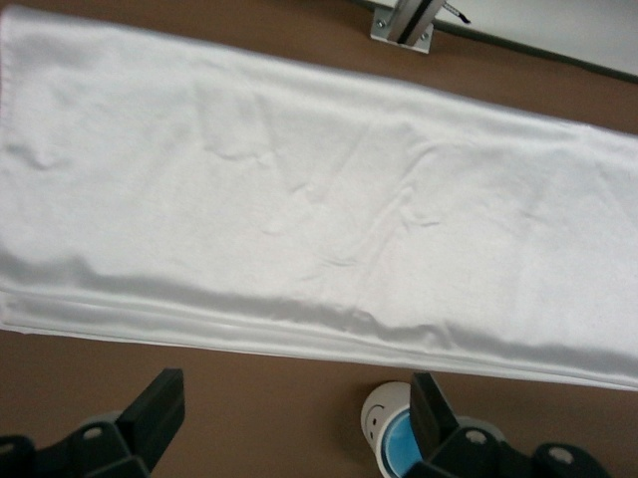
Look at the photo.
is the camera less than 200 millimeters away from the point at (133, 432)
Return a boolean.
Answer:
True
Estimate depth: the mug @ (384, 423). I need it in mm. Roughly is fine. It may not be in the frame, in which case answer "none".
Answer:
~392 millimeters.
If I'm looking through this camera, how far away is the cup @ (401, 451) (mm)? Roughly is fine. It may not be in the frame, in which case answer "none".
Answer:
~384 millimeters.
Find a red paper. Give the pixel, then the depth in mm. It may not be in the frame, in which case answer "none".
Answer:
none
